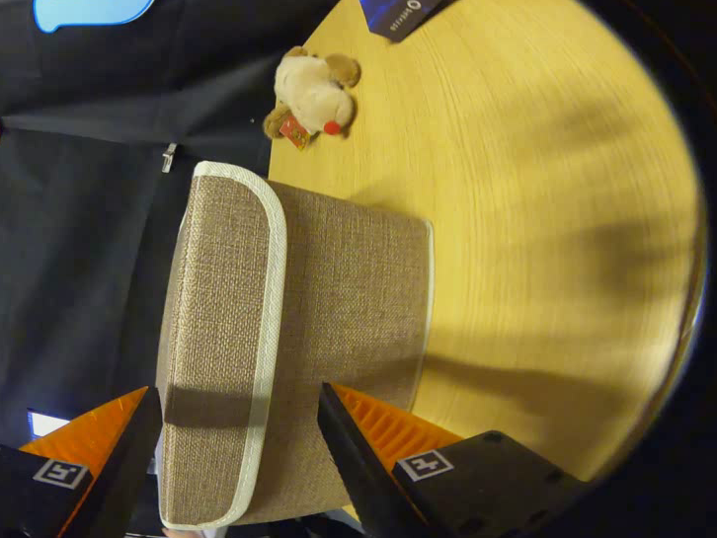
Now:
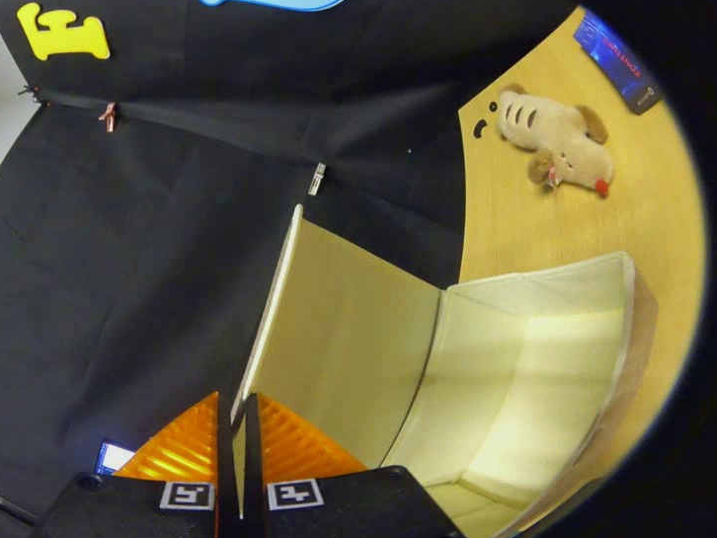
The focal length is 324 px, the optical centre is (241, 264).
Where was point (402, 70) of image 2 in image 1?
[220, 53]
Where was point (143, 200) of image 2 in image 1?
[25, 200]
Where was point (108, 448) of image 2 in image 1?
[33, 416]
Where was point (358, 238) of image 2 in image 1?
hidden
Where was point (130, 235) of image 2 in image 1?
[19, 231]
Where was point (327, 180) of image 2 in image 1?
[180, 157]
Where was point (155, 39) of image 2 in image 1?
[18, 61]
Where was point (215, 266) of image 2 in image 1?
[87, 246]
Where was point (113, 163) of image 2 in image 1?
[0, 171]
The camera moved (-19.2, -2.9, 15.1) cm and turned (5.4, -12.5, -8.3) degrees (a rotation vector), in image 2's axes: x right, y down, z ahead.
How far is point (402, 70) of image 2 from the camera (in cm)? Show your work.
In image 1: (220, 53)
Lens distortion: too large to triangulate
Estimated depth ~ 55.7 cm
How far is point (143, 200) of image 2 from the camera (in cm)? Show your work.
In image 1: (25, 200)
Lens distortion: too large to triangulate
Estimated depth ~ 93.3 cm
